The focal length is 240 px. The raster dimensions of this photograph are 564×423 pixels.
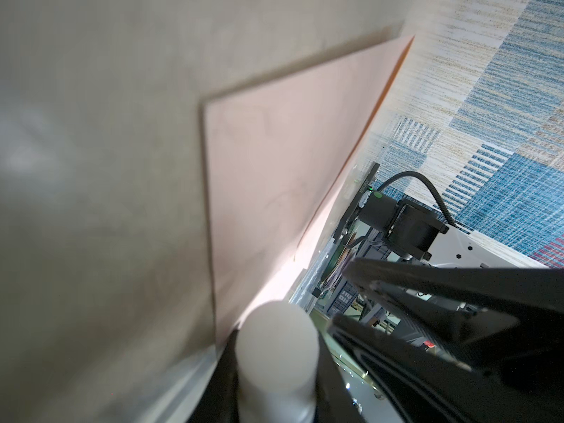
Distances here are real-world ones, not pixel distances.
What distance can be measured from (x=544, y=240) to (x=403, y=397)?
781mm

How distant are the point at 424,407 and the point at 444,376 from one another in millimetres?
29

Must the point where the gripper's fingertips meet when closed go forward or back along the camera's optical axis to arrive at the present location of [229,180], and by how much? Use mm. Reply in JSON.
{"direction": "back", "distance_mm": 56}

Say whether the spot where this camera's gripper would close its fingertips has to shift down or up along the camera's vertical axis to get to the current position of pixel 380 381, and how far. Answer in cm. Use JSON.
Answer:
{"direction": "down", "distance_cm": 1.9}

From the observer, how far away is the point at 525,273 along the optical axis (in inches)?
3.72

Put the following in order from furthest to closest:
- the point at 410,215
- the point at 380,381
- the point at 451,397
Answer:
the point at 410,215 → the point at 380,381 → the point at 451,397

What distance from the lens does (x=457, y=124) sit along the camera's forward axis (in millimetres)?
576

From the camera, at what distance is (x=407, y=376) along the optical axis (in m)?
0.087

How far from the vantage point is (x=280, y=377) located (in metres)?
0.063

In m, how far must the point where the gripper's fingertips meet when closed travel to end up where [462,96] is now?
0.677

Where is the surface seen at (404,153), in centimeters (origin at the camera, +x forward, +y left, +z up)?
(68.0, -34.7, 15.7)

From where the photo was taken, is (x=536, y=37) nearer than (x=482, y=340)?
No

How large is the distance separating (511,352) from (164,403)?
139 mm

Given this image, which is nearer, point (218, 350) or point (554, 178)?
point (218, 350)

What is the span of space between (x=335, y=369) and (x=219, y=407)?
3.5 centimetres

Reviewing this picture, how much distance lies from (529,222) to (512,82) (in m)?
0.325

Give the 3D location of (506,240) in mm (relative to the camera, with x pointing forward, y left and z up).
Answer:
(652, -600, -72)

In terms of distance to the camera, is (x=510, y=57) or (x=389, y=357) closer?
(x=389, y=357)

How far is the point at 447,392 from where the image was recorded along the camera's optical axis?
0.251 feet

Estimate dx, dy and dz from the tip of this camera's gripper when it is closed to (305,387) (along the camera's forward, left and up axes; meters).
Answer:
(-0.031, -0.009, 0.005)

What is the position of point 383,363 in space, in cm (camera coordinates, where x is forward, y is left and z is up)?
(9.6, -4.0, -5.6)

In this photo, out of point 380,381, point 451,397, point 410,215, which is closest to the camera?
point 451,397

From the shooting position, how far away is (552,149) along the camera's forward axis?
1.672ft

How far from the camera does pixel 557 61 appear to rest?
1.460 feet

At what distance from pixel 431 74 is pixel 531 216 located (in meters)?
0.404

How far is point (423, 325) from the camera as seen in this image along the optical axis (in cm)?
12.7

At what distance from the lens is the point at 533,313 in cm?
8.8
